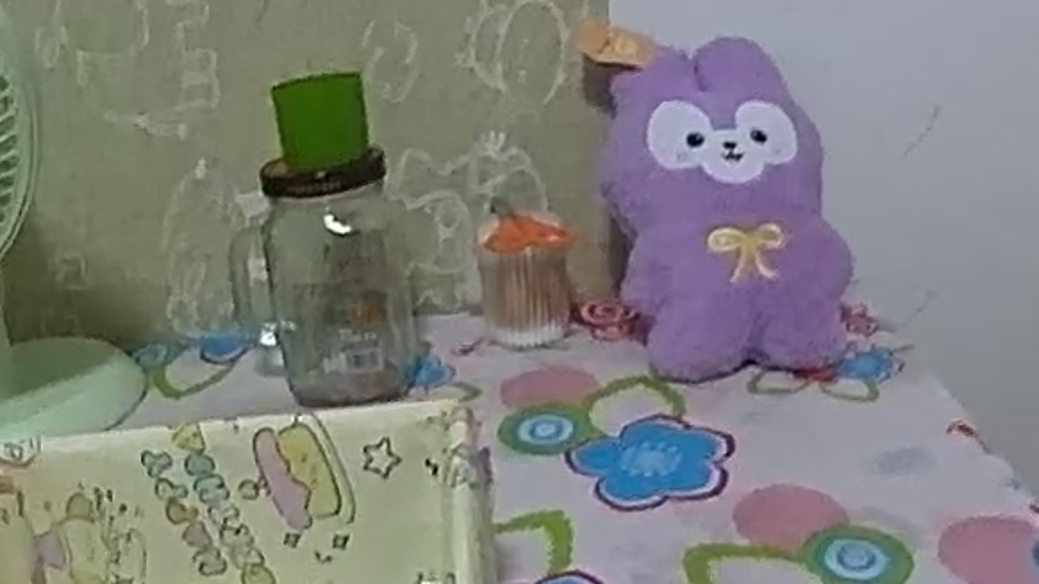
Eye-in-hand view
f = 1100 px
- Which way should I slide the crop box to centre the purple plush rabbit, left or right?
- Right.
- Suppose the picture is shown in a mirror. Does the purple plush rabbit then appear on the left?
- Yes.
